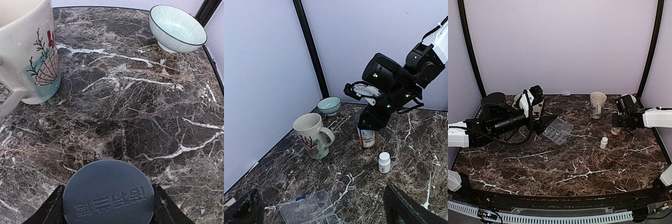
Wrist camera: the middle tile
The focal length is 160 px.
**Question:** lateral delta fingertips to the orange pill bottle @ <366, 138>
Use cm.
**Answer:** Around 13.9 centimeters right.

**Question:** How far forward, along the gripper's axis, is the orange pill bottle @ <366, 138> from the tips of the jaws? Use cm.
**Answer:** 34.5 centimeters ahead.

